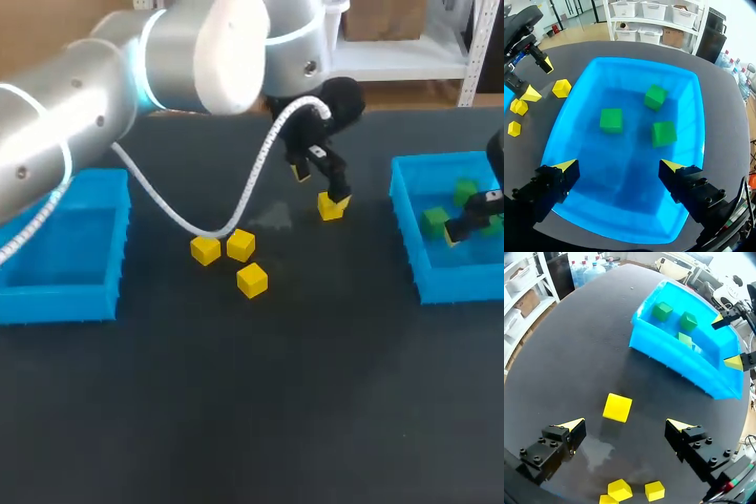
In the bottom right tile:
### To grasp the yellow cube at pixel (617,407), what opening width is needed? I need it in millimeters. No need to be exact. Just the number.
30

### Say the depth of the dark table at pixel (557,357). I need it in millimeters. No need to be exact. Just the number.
167

